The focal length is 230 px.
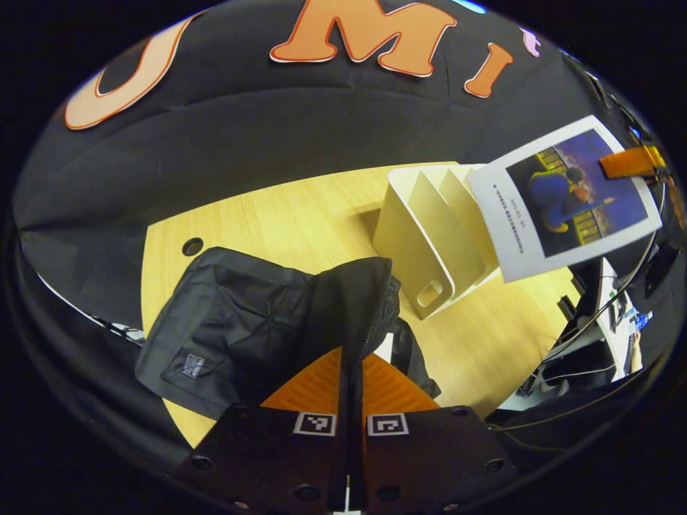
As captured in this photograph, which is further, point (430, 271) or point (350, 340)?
point (430, 271)

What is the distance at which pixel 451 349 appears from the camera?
40.0cm

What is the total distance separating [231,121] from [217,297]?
0.386 m

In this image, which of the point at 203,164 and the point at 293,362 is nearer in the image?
the point at 293,362

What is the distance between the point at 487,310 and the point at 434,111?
0.641m

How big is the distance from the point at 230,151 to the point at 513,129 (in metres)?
0.975

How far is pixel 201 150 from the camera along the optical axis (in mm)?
372

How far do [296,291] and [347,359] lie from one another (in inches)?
10.63

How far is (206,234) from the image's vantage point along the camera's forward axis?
49.5 cm

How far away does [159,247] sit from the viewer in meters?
0.460

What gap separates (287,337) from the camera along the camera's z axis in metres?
0.338

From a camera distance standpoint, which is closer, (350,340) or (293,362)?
(350,340)

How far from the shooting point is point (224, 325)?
1.050 ft

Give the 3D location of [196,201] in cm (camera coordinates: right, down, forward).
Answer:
(-39.0, -17.2, 50.3)

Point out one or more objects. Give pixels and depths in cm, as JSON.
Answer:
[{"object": "black schoolbag", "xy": [261, 322], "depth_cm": 34.3}]

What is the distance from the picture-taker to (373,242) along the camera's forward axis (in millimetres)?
526

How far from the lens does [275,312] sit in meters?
0.355

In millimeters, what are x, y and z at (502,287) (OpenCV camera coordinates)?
(423, 87, 499)
